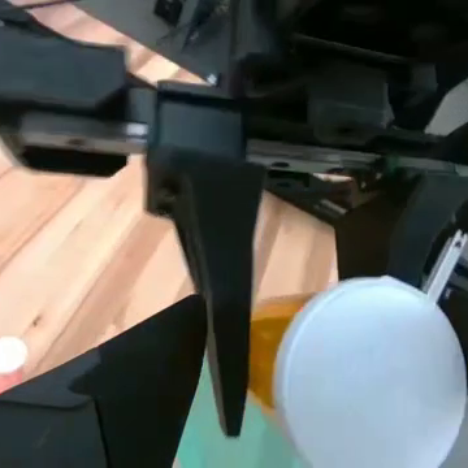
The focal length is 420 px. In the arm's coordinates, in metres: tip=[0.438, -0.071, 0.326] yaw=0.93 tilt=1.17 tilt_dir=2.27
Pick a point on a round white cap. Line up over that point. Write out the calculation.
Round white cap: pixel (369, 372)
Spot straight below the gripper: (325, 311)
Offset right in the image ≈ 0.003 m
Offset up in the image ≈ -0.022 m
Image right, in the arm's axes = (cos(yaw), sin(yaw)) = (cos(0.93), sin(0.93)) = (0.598, 0.802)
Image up, in the arm's axes = (-sin(yaw), cos(yaw)) = (-0.802, 0.598)
Move = offset right × image right + offset up × image up = 0.003 × (0.598, 0.802) + (-0.022) × (-0.802, 0.598) = (0.019, -0.011) m
Goal = tip + move = (0.438, -0.071) + (0.019, -0.011) = (0.457, -0.082) m
Distance to move = √(0.019² + (-0.011)²) = 0.022 m
Lined up before moving (within 0.02 m)? 0.022 ≥ 0.02, so no
